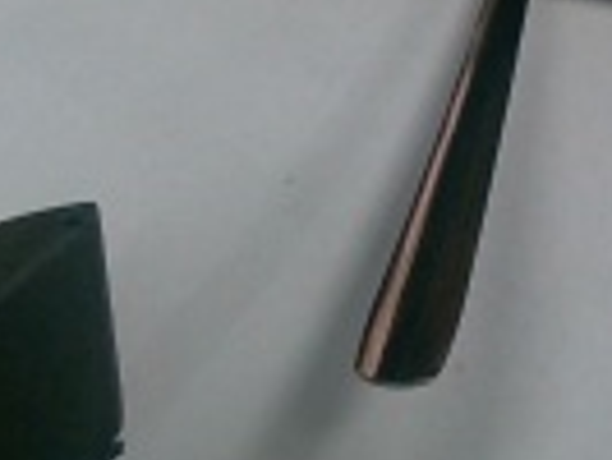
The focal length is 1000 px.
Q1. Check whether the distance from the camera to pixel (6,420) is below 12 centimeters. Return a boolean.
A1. True

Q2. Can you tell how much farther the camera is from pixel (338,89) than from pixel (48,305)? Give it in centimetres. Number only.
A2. 8.7

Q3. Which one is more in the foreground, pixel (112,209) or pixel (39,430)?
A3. pixel (39,430)

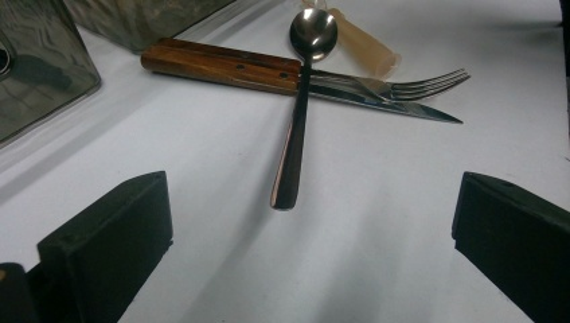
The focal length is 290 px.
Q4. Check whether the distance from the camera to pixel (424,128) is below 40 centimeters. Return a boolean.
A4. True

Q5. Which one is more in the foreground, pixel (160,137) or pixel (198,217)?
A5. pixel (198,217)

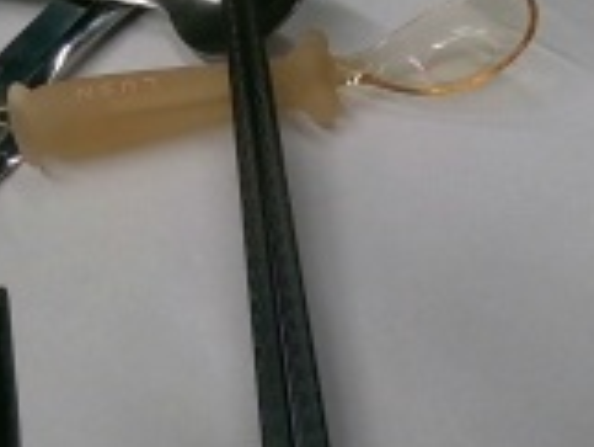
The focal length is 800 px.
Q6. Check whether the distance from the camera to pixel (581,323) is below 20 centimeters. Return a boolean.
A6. True

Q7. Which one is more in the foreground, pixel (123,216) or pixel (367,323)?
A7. pixel (367,323)

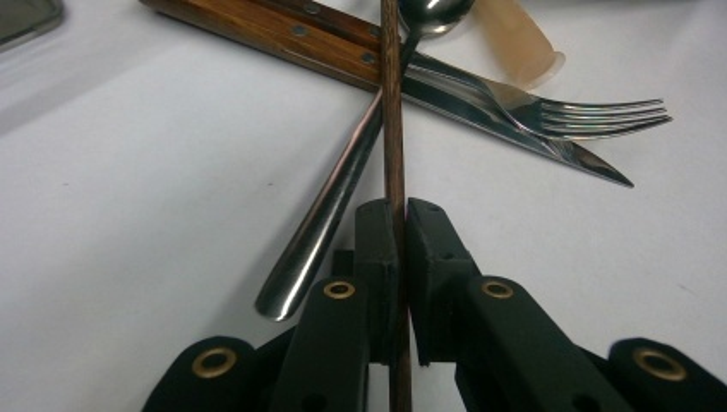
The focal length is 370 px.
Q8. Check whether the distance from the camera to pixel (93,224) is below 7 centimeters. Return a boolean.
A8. False

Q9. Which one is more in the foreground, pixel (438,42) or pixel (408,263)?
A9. pixel (408,263)

